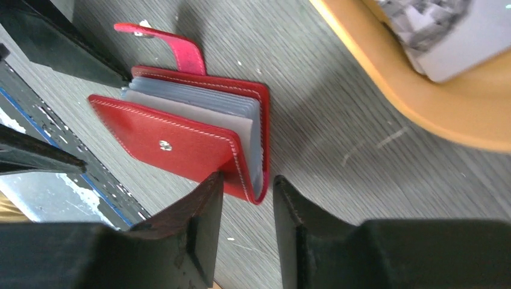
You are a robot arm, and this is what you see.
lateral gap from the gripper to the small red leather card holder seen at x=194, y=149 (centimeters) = left by 2.8
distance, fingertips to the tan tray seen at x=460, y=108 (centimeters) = 10.1
